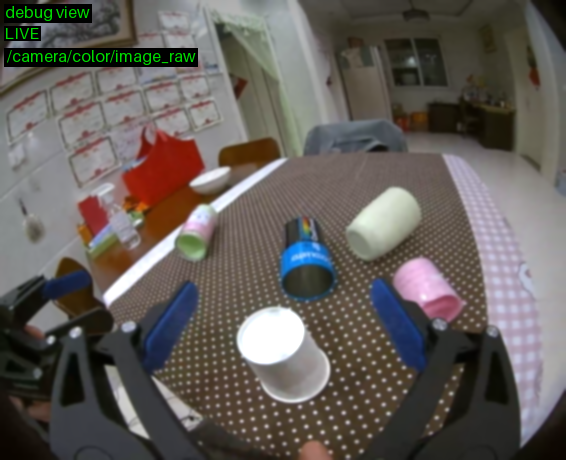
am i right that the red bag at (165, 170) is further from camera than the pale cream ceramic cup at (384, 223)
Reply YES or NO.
YES
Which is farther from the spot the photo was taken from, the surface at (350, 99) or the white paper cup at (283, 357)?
the surface at (350, 99)
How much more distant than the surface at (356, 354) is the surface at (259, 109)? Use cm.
approximately 210.5 centimeters
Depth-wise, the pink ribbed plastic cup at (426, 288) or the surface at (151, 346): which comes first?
the surface at (151, 346)
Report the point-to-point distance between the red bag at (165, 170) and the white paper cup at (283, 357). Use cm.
approximately 101.6 centimeters
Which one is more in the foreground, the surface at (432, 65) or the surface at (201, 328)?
the surface at (201, 328)
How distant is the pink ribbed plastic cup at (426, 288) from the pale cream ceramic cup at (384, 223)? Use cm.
approximately 11.5 centimeters
